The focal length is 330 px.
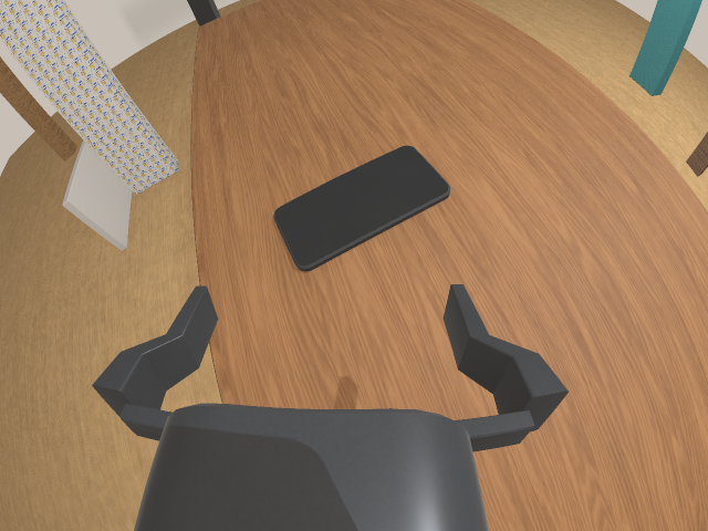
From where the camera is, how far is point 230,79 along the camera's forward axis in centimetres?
43.6

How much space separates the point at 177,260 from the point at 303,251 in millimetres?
1308

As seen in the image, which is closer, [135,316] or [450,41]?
[450,41]

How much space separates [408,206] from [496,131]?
0.474 feet

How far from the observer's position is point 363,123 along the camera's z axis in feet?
1.098

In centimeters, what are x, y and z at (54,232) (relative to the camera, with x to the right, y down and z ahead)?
(-217.1, -23.7, 166.7)

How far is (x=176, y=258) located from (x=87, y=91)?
919 millimetres

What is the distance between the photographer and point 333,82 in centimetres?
38.0

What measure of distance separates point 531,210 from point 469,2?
0.517 meters

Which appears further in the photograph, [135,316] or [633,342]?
[135,316]

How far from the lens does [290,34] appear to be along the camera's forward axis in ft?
1.568

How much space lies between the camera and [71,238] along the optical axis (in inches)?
62.46

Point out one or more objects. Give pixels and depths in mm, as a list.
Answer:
- phone [358,206]: 277 mm

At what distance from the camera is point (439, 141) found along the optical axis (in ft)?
1.011

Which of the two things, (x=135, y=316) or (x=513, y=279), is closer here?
(x=513, y=279)

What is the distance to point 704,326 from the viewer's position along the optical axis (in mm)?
179

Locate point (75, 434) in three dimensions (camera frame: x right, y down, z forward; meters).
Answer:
(-1.348, 0.818, 1.027)

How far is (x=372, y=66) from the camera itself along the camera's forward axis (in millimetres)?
386
